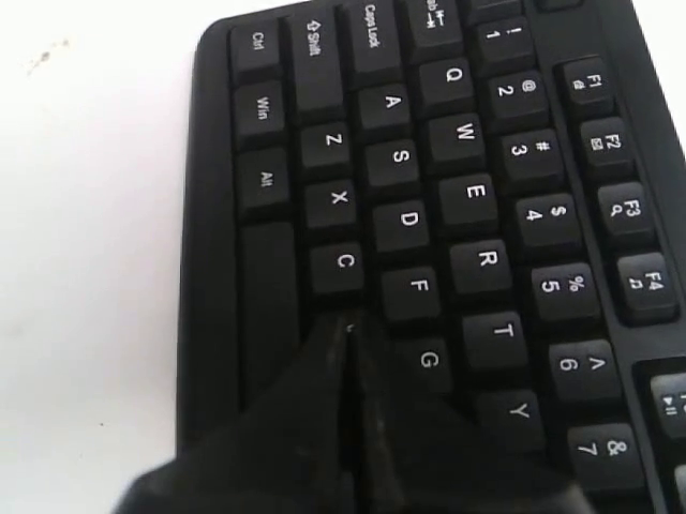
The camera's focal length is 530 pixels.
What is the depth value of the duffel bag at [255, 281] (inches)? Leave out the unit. not in frame
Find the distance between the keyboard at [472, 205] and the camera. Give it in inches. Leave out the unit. 5.7
